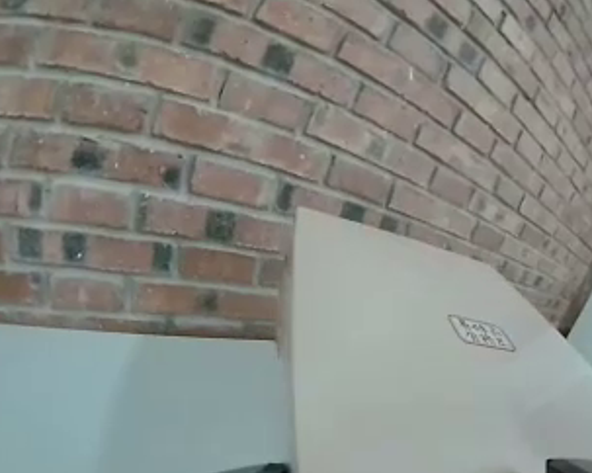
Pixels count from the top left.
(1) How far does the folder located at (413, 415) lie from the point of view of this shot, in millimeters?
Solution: Looks like 84 millimeters.
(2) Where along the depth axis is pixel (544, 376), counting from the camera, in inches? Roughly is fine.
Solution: Close to 4 inches.
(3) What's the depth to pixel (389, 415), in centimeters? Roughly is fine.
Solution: Depth: 8 centimeters.
